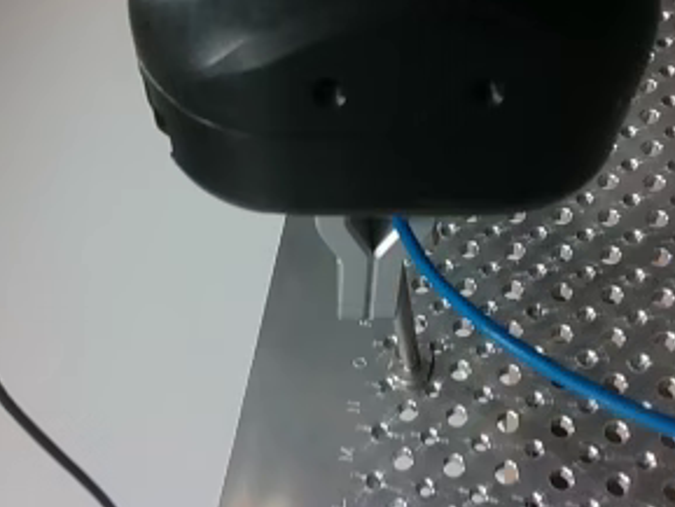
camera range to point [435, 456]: 283 mm
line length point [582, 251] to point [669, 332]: 50 mm
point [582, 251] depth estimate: 320 mm
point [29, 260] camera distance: 390 mm
